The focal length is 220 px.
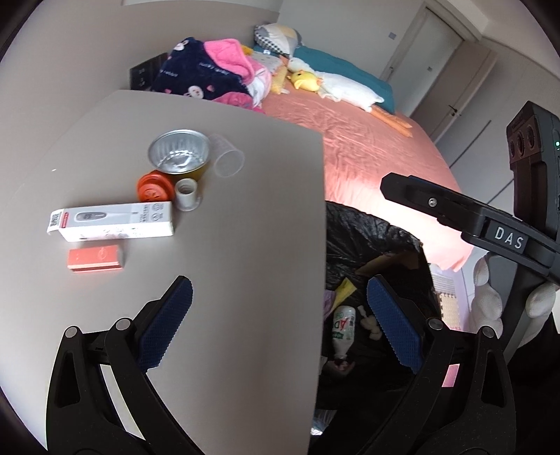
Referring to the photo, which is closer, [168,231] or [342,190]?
[168,231]

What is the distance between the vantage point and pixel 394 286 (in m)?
0.51

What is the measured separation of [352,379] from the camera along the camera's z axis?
0.40 m

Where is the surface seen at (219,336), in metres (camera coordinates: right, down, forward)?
(-0.056, 0.104, 0.173)

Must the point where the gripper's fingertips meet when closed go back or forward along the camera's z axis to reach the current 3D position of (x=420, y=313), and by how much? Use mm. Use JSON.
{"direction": "back", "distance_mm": 59}

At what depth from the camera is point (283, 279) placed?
0.22 meters

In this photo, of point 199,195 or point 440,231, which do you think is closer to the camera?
point 199,195

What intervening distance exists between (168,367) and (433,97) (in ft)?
11.80

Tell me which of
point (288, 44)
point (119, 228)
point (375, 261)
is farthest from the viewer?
point (288, 44)

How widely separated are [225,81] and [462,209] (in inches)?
22.26

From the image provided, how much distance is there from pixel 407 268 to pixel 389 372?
0.28m

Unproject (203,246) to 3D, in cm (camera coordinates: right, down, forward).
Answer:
(-8.1, 2.5, 21.5)

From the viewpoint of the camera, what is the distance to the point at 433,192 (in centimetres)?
10.4

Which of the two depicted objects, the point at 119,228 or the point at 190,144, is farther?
the point at 190,144

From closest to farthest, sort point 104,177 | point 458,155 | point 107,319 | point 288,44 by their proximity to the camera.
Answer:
point 107,319
point 104,177
point 288,44
point 458,155

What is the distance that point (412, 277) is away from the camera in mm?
455

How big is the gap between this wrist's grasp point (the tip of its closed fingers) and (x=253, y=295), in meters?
0.09

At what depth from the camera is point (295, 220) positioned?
0.27 metres

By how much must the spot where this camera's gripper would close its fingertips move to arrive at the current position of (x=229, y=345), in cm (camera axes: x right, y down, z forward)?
(-4.7, 7.7, 4.0)

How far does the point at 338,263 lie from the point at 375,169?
24.15 inches

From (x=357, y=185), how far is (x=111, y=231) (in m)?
0.89

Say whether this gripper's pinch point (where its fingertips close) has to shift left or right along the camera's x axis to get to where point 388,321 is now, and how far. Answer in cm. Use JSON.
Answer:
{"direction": "right", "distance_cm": 4.9}

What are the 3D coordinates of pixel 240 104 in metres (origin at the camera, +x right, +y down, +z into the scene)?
(-0.096, -0.279, 0.449)

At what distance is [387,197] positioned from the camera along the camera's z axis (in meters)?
0.13

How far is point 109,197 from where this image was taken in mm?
203

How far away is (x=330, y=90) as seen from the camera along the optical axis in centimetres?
128.9

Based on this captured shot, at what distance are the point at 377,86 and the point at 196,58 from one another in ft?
5.59
